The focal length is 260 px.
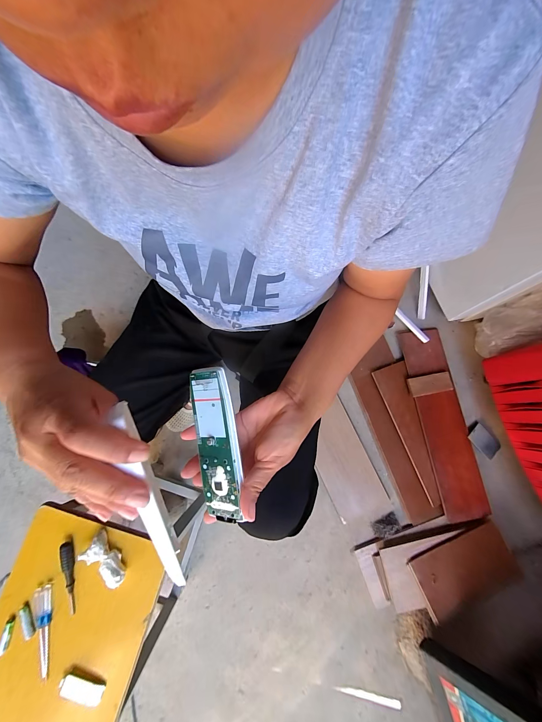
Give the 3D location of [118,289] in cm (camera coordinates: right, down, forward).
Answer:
(-59.2, -27.8, 101.4)

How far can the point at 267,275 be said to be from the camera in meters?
0.241

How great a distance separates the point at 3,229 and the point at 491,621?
1351 mm

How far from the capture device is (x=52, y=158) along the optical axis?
0.182 metres

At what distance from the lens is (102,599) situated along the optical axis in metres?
0.409

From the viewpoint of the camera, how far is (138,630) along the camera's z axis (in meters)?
0.400

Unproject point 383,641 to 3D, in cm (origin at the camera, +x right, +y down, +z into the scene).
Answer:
(32.6, 81.1, 75.3)

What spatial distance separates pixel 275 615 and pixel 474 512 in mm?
690

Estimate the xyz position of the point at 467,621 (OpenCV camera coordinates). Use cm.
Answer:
(58.3, 77.2, 77.2)

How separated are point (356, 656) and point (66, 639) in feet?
2.612

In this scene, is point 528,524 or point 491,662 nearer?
point 491,662

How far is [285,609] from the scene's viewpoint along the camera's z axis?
2.543 feet

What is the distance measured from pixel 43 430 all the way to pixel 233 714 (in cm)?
106.8

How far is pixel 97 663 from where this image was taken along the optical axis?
1.269 ft

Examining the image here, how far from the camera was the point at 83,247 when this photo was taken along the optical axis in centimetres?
94.2

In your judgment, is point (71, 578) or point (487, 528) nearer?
point (71, 578)

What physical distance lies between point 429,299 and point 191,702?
1407 mm

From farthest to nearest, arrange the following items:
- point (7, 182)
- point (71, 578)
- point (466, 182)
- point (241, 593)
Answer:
point (241, 593) > point (71, 578) > point (7, 182) > point (466, 182)

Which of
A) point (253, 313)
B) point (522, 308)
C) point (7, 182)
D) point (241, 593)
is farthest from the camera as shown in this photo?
point (241, 593)

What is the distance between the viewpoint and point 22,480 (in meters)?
0.861

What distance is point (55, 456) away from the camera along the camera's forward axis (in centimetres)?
17.6

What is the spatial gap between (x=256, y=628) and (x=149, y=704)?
1.081 feet

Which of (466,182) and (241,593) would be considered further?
(241,593)
